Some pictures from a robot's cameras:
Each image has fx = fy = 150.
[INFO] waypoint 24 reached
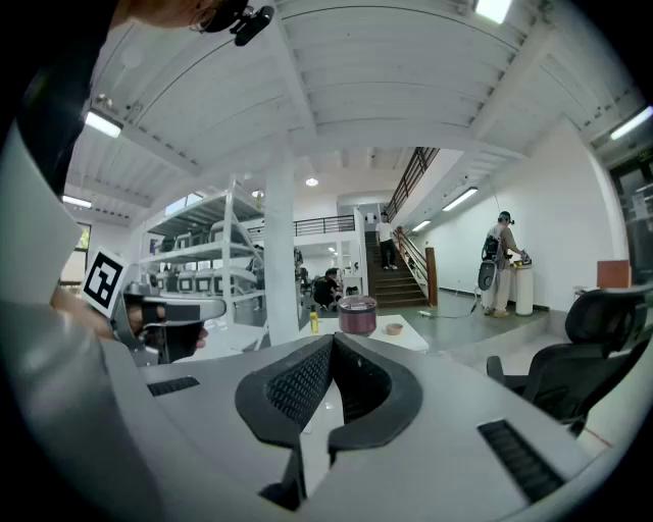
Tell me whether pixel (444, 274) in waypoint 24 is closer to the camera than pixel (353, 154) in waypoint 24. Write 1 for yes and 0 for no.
1
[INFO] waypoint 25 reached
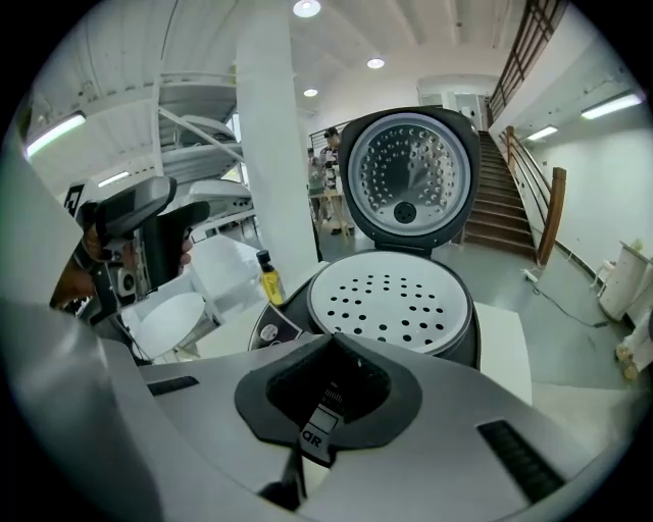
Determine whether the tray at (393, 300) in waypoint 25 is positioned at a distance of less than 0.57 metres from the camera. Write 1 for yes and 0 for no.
1
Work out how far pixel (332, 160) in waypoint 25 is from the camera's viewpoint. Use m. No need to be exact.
1.8 metres
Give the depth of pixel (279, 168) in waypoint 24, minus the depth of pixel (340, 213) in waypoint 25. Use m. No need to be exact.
-0.7 metres
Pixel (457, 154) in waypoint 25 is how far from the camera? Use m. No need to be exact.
0.2 metres
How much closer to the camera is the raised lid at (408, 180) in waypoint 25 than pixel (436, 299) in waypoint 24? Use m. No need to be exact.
2.7 metres
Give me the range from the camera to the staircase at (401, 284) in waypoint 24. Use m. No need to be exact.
3.8 metres
